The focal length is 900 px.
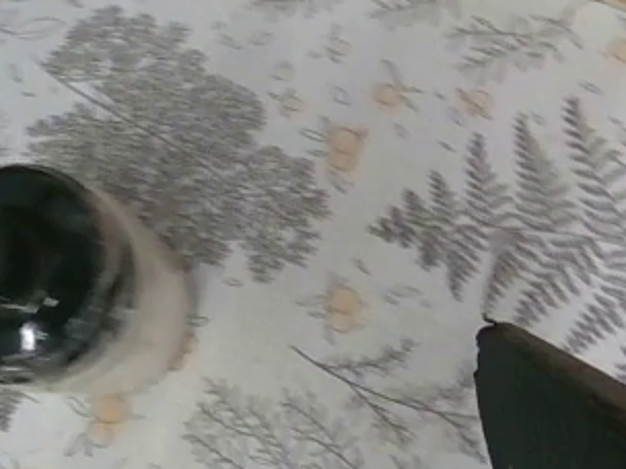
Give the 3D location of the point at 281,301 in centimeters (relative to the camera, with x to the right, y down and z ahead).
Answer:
(-1.3, 2.4, 32.8)

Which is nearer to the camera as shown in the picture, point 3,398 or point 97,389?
point 97,389

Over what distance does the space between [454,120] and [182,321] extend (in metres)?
0.12

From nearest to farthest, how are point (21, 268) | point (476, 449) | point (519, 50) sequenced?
point (21, 268) < point (476, 449) < point (519, 50)

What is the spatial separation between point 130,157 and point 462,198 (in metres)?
0.12

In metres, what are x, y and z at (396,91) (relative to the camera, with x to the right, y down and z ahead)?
(0.030, -0.054, 0.341)

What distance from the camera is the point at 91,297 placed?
21.6 cm

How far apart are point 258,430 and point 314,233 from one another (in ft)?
0.24

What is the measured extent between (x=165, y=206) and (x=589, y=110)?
6.31 inches

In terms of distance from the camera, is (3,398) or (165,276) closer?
(165,276)

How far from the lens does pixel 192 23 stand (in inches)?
13.72

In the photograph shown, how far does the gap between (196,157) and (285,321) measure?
0.07 metres

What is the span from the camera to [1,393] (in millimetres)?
324

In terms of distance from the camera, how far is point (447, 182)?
1.095 ft

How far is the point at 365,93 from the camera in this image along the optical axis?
0.34 meters

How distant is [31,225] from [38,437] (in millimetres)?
138

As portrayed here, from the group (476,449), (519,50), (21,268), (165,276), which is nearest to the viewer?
(21,268)

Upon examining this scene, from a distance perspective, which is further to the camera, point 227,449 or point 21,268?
point 227,449

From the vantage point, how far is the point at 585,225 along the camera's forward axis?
33.0 cm

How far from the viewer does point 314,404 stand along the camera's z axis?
0.32m

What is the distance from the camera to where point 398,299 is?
32.7cm

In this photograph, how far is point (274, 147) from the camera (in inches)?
13.32

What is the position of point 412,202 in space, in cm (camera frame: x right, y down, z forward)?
(3.5, -1.2, 33.3)
